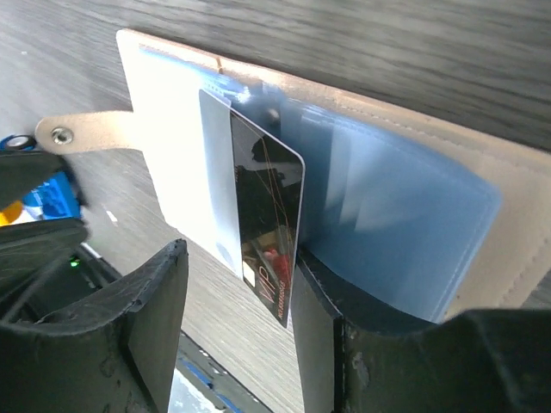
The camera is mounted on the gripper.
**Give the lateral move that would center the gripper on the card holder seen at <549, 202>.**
right by 69 millimeters

